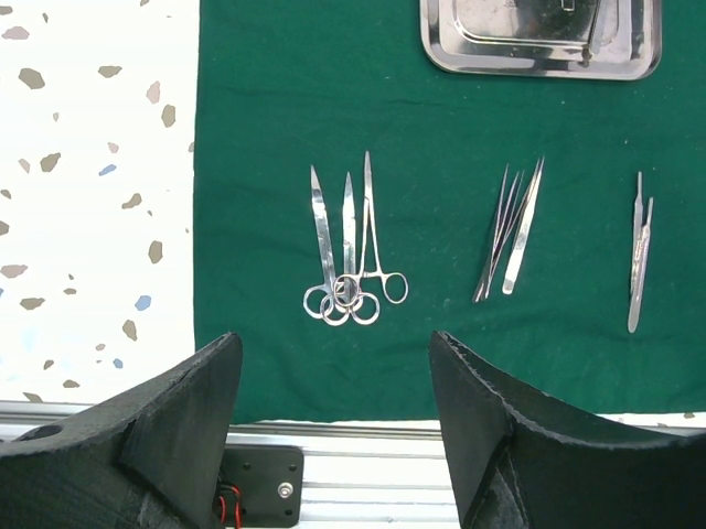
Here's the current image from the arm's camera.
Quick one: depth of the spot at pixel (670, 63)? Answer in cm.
43.5 centimetres
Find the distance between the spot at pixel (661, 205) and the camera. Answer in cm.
43.5 centimetres
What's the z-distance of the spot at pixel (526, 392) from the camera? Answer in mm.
92 millimetres
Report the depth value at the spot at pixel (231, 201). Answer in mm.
379 millimetres
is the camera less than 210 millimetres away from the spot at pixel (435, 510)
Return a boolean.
False
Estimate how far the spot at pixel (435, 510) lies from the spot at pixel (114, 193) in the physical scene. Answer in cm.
41.3 centimetres
